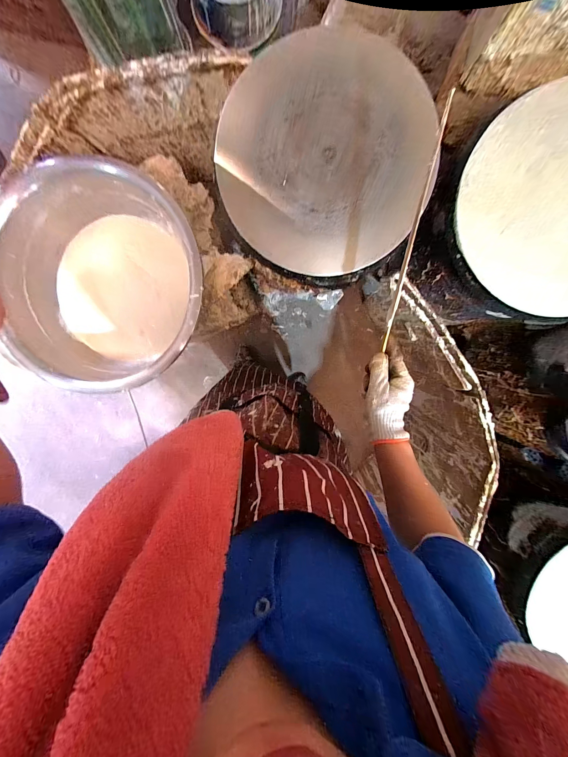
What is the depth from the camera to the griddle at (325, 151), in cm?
47.8
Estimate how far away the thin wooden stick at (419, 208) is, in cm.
37.8
